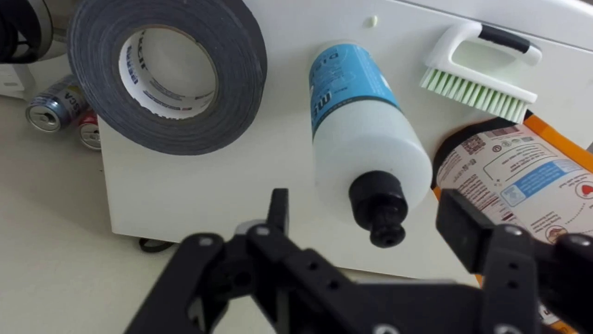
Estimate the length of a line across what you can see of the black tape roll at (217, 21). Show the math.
Physical span ~ 15.2 cm
Edges: (77, 77), (265, 77)
Apparent span = 265 - 77 = 188 px
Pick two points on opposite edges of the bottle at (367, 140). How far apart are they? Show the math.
Physical span ~ 5.7 cm
Edges: (315, 170), (406, 119)
Apparent span = sqrt((406 - 315)**2 + (170 - 119)**2) = 104 px
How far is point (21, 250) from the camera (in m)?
0.438
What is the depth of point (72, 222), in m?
0.482
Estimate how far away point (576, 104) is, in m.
0.342
